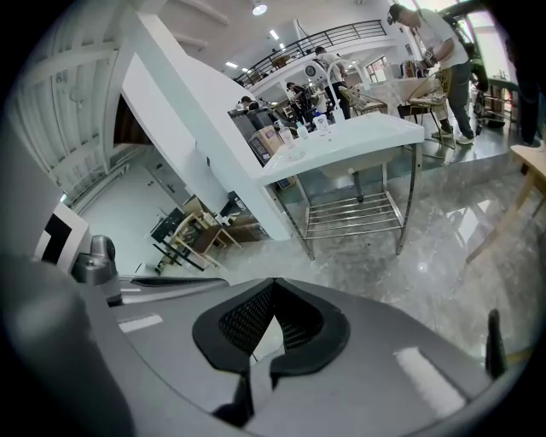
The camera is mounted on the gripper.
- Which has the lower depth value, point (331, 275) or point (342, 160)?
= point (342, 160)
- Which has the lower depth value, point (230, 188) or point (173, 195)?
= point (230, 188)
- Which has the lower depth value, point (281, 206) or point (304, 183)?
= point (281, 206)
